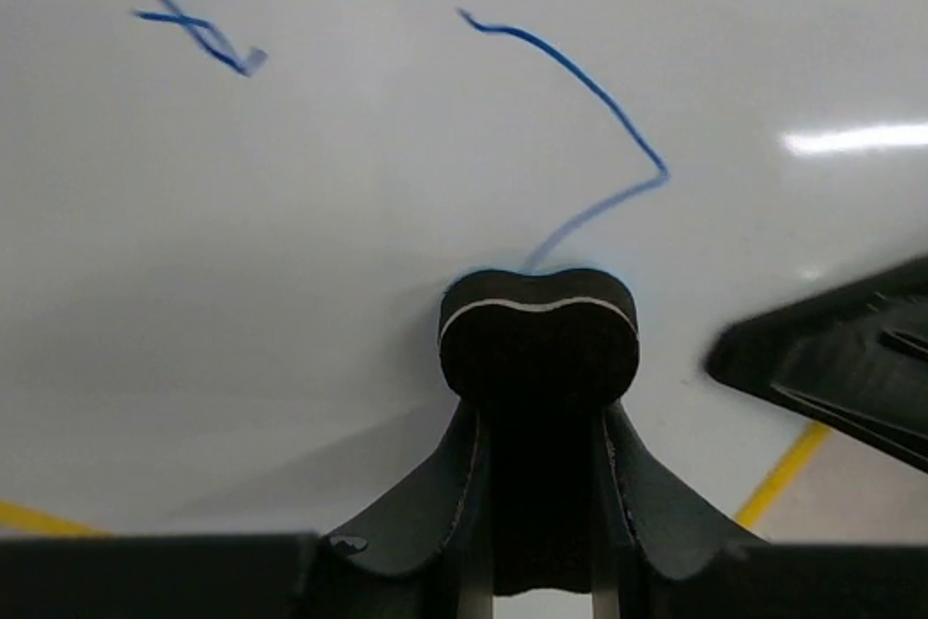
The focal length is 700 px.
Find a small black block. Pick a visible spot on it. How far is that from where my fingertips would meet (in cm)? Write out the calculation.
Where the fingertips would meet: pixel (548, 411), depth ≈ 14.9 cm
Small black block: pixel (537, 337), depth ≈ 12.7 cm
Ahead = object depth - fingertip depth = 12.7 - 14.9 = -2.2 cm
Right of the fingertips ≈ -0.2 cm
Down from the fingertips ≈ -1.6 cm
Total distance = √(ahead² + right² + down²) = √((-2.2)² + (-0.2)² + (-1.6)²) = 2.7 cm
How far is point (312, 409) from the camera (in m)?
0.14
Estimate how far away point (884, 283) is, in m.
0.14
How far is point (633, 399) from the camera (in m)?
0.15
